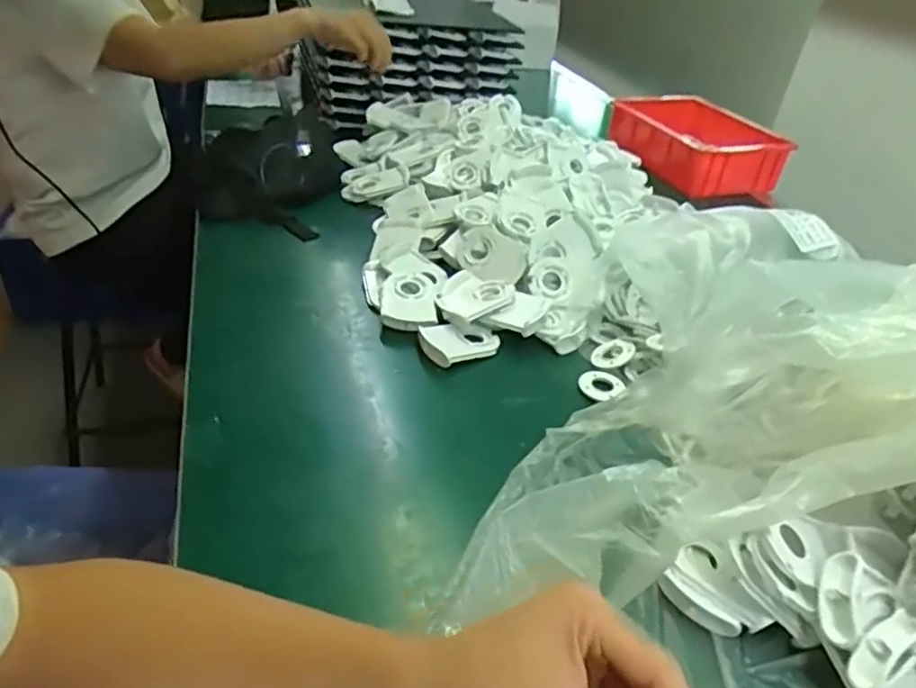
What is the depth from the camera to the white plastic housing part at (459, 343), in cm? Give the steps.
Edge pixels: (421, 349), (500, 339)
Physical size parallel to the image plane ≈ 8.1 cm
Size in pixels = √((500 - 421)² + (349 - 339)²) = 80 px
Focal length ≈ 640 px
Depth = focal length · physical size / size in pixels = 640 · 8.1 / 80 = 64.8 cm
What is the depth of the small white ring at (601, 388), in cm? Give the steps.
Edge pixels: (578, 386), (625, 386)
Physical size parallel to the image plane ≈ 4.7 cm
Size in pixels = 625 - 578 = 47 px
Depth = focal length · physical size / size in pixels = 640 · 4.7 / 47 = 64.0 cm
